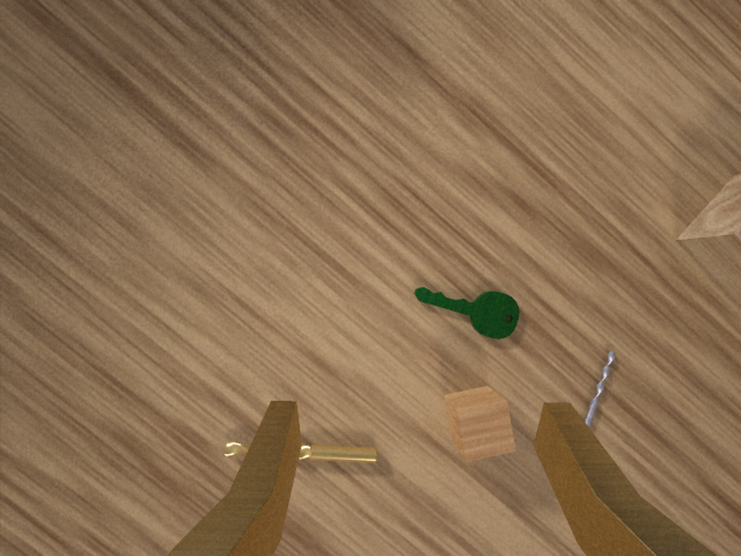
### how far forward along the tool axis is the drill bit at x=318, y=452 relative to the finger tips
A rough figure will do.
approx. 5 centimeters

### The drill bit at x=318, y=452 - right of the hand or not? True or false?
false

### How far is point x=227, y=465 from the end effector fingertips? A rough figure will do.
approx. 12 centimeters

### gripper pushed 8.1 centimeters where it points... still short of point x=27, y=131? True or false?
true

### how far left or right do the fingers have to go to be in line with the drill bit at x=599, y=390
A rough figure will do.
right: 10 centimeters

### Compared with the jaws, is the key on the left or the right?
right

